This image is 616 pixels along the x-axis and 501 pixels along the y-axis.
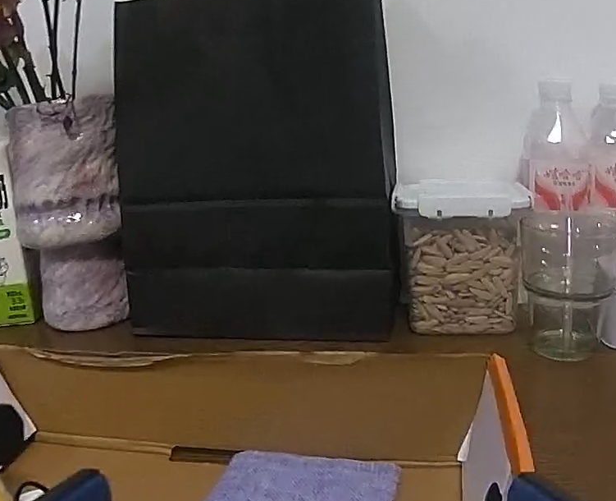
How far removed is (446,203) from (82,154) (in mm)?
348

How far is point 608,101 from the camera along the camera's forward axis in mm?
533

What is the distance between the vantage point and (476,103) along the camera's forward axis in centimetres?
58.6

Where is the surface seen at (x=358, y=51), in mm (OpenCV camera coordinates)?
(41, -165, 487)

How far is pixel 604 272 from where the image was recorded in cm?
48.7

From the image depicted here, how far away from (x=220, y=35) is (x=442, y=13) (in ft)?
0.73

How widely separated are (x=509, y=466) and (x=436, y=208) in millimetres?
307

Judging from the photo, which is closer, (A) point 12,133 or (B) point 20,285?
(A) point 12,133

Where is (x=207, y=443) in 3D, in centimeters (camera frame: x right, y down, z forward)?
(-6.2, 11.6, 35.7)

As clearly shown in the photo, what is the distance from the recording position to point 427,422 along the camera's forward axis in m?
0.33

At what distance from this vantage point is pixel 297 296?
545 mm

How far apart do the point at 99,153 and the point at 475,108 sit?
375mm

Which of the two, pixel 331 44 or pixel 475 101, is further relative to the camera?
pixel 475 101

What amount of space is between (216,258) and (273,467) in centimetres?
26.3

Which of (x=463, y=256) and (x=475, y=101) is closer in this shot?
(x=463, y=256)

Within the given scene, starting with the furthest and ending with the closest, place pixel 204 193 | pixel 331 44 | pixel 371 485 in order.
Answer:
pixel 204 193 > pixel 331 44 > pixel 371 485

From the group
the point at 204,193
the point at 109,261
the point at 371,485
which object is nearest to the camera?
the point at 371,485

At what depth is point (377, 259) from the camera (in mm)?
522

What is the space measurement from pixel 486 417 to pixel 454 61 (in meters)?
0.41

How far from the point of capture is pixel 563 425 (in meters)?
0.37

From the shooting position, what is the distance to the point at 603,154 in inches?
20.90

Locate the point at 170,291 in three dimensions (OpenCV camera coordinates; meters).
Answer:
(-0.132, 0.037, 0.574)

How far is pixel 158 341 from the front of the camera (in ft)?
1.88
